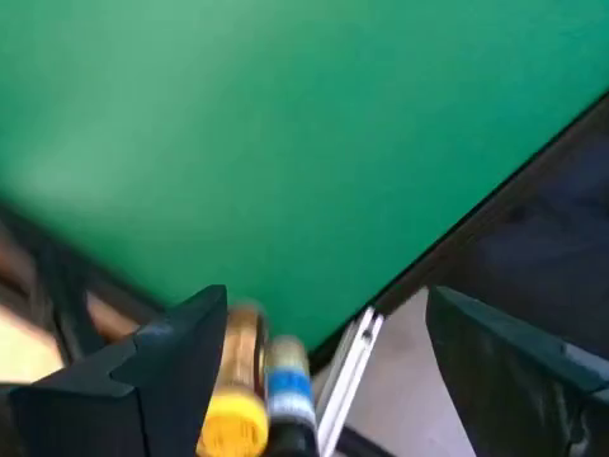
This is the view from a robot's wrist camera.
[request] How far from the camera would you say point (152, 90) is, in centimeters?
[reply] 26.5 cm.
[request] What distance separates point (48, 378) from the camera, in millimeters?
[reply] 58 mm.
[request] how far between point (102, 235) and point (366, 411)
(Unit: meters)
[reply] 0.298 m.
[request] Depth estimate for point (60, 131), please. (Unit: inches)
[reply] 10.6 in.
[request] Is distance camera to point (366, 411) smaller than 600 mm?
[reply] Yes.
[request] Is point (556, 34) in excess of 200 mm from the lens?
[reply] Yes.
